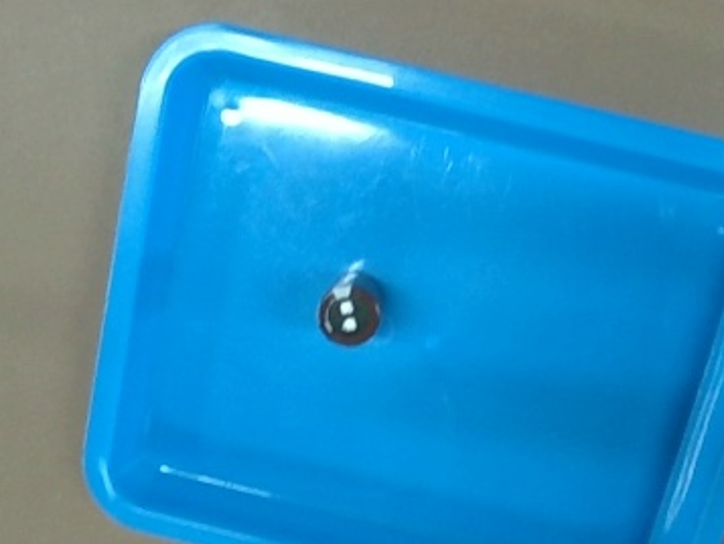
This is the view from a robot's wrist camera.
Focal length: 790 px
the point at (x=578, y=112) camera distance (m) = 0.37
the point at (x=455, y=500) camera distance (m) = 0.43
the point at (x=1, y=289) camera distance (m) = 0.43
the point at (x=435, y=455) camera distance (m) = 0.42
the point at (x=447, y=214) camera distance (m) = 0.40
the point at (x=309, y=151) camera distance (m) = 0.41
